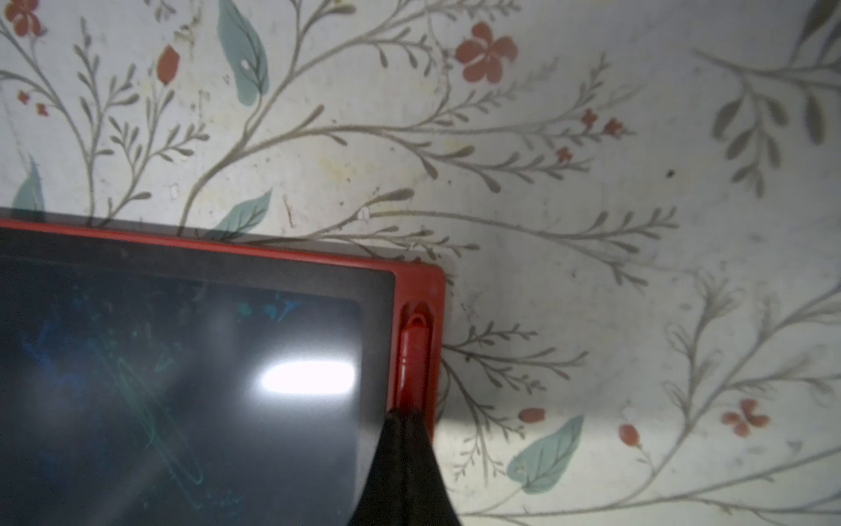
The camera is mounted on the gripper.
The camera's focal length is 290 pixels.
From the hand camera's perspective, the red tablet at pixel column 421, row 282 is offset from the gripper centerline by 4.2 cm up.
Along where the gripper points, the separation between its tips and the red stylus at pixel column 413, row 355 is 0.7 cm.
To be in line with the red tablet at pixel column 421, row 282, the fingertips should slide 0.3 cm to the right.
For a straight-on approach to the red stylus at pixel column 413, row 355, shift the end effector 0.1 cm to the right and 2.1 cm up.
